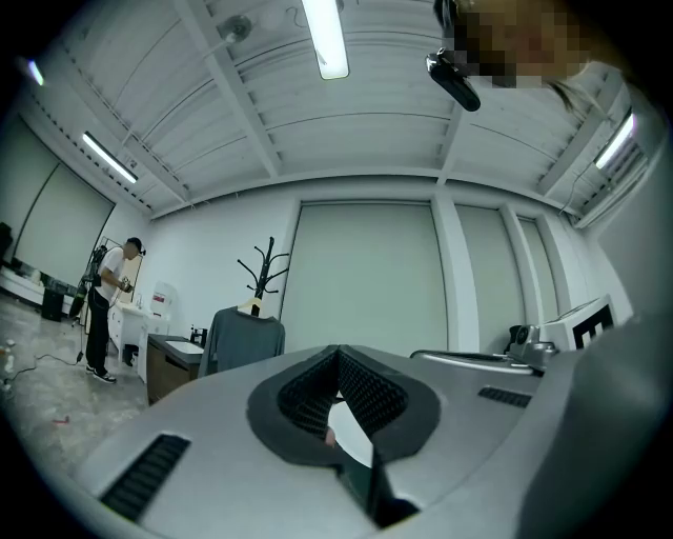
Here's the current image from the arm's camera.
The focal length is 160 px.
Distance of the spot at 249,159 from the lens? -> About 162 cm from the camera.
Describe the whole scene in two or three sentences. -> A grey device with a dark, textured opening fills the bottom of the view, inside a bright room with a white beamed ceiling and large covered windows. A dark grey top hangs near a black coat stand in the middle, and a person in a white top, dark trousers and a cap stands by a white table at the left. Part of another person, with a pixelated face, is at the top right.
Tell me the distance from the viewpoint to the garment seen at 247,339. -> It's 85 cm away.
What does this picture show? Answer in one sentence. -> It is a wide fisheye view from a grey gripper in a white-walled room, with a dark grey top on a hanger in front of a black coat stand and a person standing at the left.
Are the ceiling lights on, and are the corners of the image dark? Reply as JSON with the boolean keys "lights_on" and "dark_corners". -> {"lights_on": true, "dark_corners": true}
